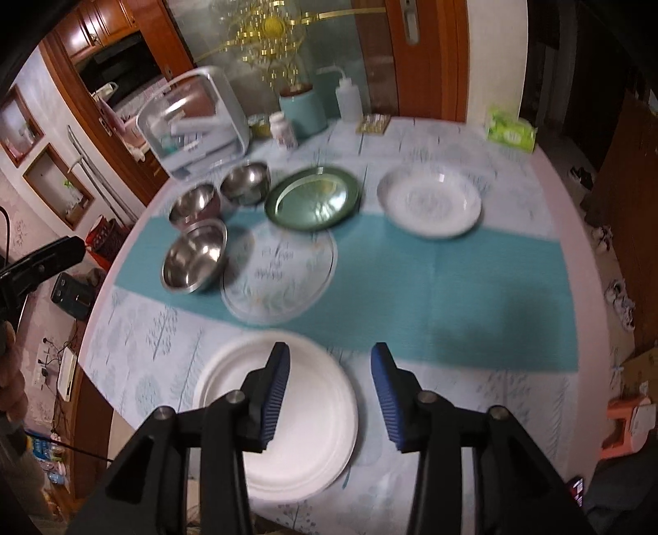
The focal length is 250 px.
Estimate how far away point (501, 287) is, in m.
0.29
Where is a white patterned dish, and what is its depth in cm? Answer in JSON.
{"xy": [430, 200], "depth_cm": 38.9}
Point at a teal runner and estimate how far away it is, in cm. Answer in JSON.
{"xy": [473, 284], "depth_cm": 30.8}
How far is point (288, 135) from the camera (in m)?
0.51
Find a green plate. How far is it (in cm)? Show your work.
Pixel: (313, 196)
Endpoints: (271, 222), (356, 177)
Size in pixels = sqrt((356 - 271)^2 + (222 - 177)^2) = 96 px
Actual size: about 17.2 cm
Depth = focal length * actual size / size in pixels = 250 * 17.2 / 96 = 44.8 cm
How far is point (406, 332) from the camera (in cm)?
30.0
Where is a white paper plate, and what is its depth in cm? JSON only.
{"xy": [288, 416], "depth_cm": 27.7}
